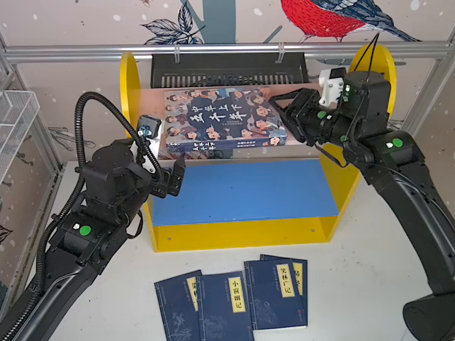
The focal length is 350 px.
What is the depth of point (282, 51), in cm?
91.9
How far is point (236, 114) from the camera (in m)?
0.720
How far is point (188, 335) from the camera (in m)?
0.845
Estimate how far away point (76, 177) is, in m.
1.226
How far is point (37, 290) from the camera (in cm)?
43.8
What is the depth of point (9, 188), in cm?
100.4
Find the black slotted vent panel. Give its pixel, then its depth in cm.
(169, 71), 94.9 cm
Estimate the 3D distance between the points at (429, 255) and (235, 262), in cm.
56.0
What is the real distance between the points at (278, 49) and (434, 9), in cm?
39.7
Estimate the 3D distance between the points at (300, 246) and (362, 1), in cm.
66.0
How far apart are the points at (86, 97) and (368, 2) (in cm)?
78.3
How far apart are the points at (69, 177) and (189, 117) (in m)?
0.680
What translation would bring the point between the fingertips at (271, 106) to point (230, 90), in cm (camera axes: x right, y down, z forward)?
-8.1, -4.7, 5.1
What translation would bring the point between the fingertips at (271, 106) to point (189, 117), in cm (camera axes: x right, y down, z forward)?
-16.8, 2.5, -0.8
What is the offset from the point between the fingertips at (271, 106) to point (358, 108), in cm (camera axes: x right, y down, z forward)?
10.1, 4.7, -17.7
